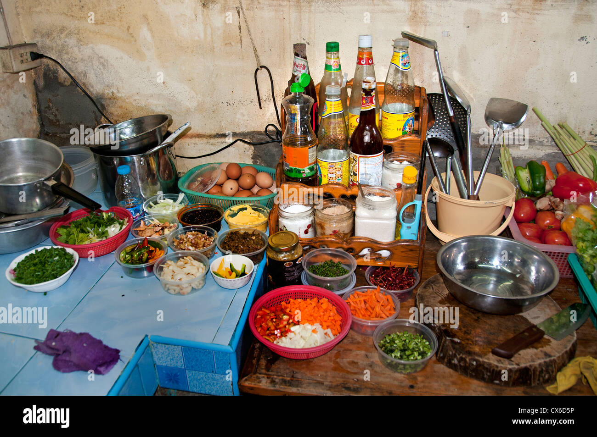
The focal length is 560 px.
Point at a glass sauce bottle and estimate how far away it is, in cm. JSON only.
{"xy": [367, 142], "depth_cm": 136.0}
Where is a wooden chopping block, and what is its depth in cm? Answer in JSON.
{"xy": [491, 334], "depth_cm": 114.8}
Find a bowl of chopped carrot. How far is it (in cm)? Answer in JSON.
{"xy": [300, 321], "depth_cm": 122.9}
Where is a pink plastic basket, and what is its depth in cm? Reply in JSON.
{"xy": [301, 294], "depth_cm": 129.6}
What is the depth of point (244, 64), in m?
1.620
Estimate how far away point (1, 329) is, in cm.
119.3
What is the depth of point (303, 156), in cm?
137.6
